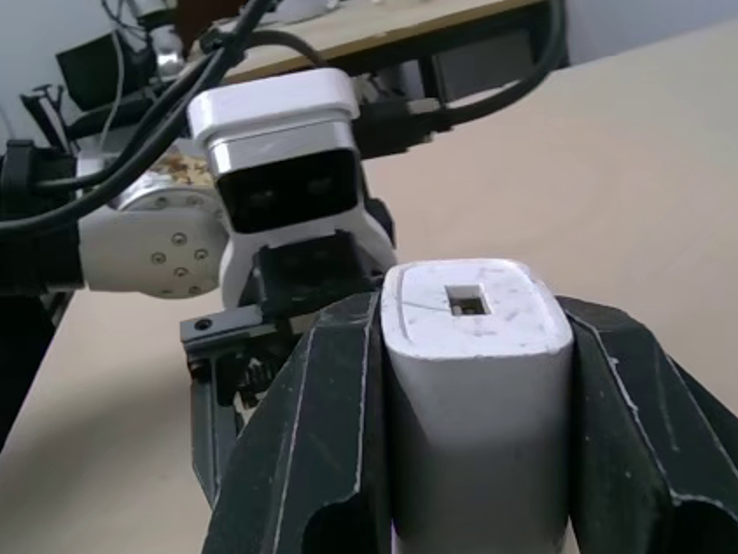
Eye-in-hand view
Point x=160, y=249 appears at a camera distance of 11.4 inches.
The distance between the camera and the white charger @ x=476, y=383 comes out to 3.0 inches.
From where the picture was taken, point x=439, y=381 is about 3.0 inches away.
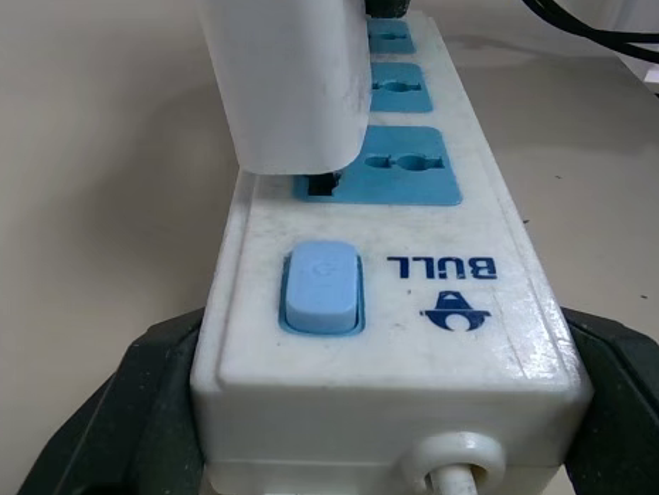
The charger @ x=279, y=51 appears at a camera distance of 3.2 inches.
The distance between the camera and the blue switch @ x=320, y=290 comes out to 3.3 inches.
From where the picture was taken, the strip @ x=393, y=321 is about 3.4 inches away.
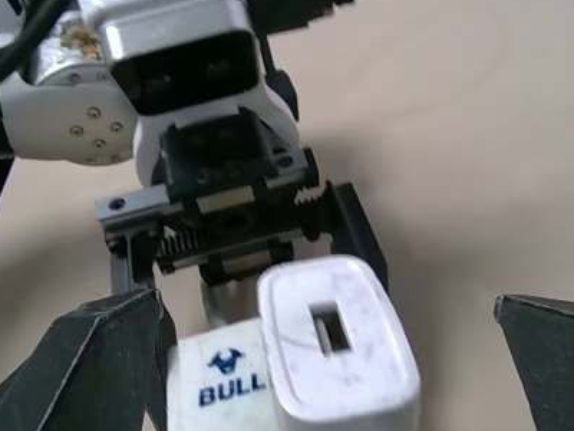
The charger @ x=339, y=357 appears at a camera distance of 3.9 inches.
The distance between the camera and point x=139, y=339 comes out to 3.8 inches.
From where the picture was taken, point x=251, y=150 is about 7.5 inches away.
